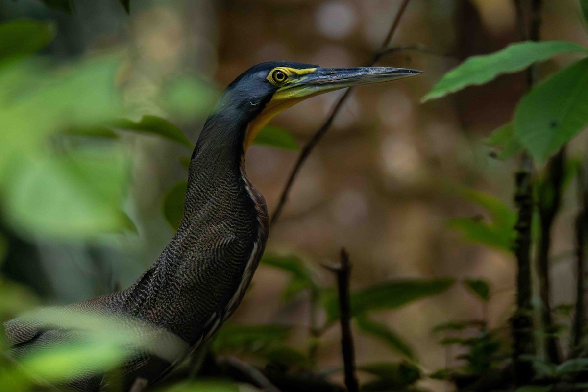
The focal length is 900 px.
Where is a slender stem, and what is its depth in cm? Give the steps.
Position in the image: (544, 245)
Edges: (547, 358), (561, 148)
Apparent span = √((561 - 547)² + (358 - 148)²) = 210 px
True span ≈ 19.5 cm
Depth = focal length × true span / apparent span = 900 × 19.5 / 210 = 83.6 cm
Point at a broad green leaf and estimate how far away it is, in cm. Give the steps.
Position in the image: (387, 295)
Edges: (324, 308), (453, 282)
Apparent span = √((453 - 324)² + (308 - 282)²) = 132 px
True span ≈ 12.2 cm
Depth = focal length × true span / apparent span = 900 × 12.2 / 132 = 83.2 cm
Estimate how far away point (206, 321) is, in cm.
58.5
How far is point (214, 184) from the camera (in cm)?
60.0
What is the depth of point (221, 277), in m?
0.584
